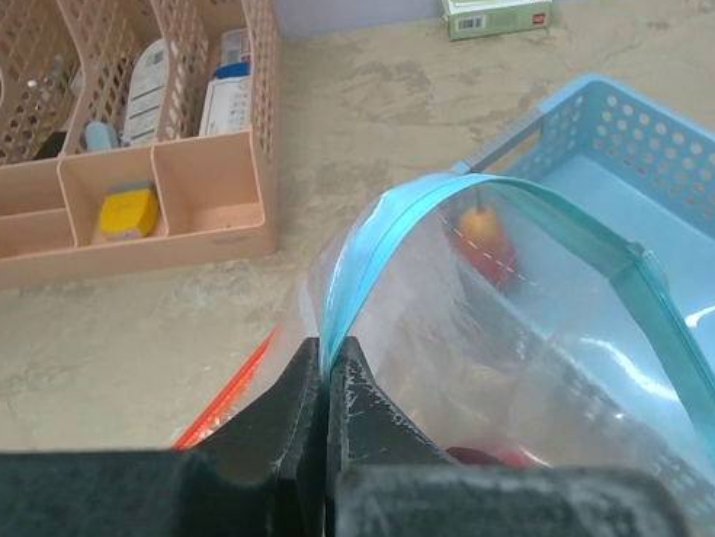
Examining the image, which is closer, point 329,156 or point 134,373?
point 134,373

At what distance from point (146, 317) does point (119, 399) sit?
0.231ft

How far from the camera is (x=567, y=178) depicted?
49.1 cm

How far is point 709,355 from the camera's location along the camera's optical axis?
393 mm

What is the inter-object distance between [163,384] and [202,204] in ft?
0.560

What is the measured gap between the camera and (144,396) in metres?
0.437

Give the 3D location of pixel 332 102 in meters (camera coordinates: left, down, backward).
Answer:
(0.027, -0.175, -0.593)

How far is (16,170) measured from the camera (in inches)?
18.48

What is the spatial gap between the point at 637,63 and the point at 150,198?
1.625ft

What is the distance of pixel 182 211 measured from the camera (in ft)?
1.635

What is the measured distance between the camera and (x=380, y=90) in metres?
0.594

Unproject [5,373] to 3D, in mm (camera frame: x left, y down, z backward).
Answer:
(289, 86, -465)

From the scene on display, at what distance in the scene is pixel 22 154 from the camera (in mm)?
534

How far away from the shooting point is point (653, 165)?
447 mm

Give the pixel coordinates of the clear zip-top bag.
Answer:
(552, 338)

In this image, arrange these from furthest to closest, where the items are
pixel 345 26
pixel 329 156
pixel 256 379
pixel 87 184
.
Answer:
1. pixel 345 26
2. pixel 329 156
3. pixel 87 184
4. pixel 256 379

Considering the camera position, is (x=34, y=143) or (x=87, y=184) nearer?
(x=87, y=184)

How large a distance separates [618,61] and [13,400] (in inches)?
25.23
